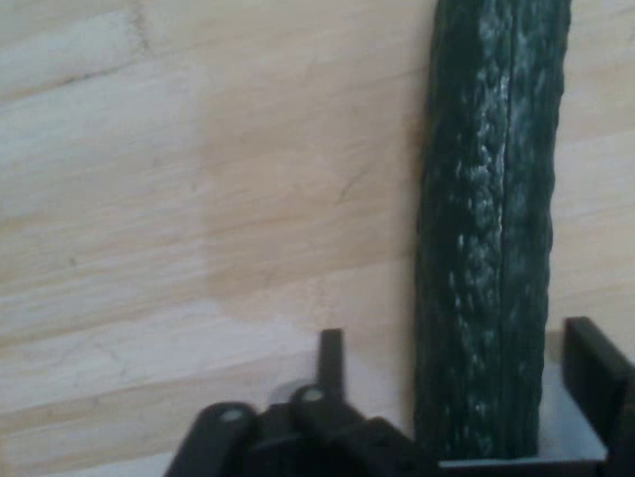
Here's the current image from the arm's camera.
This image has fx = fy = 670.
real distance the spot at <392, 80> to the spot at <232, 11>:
7 centimeters
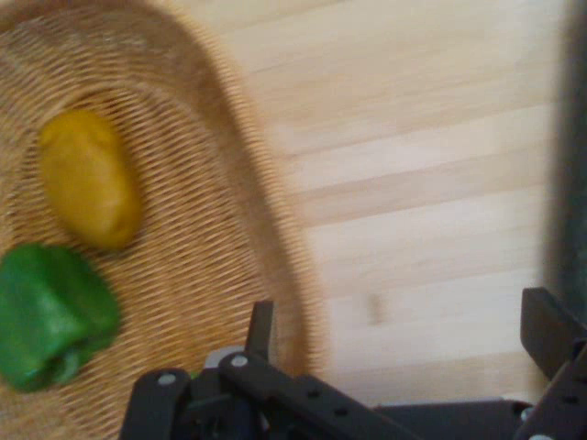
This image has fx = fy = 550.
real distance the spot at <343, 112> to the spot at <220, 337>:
17 centimeters
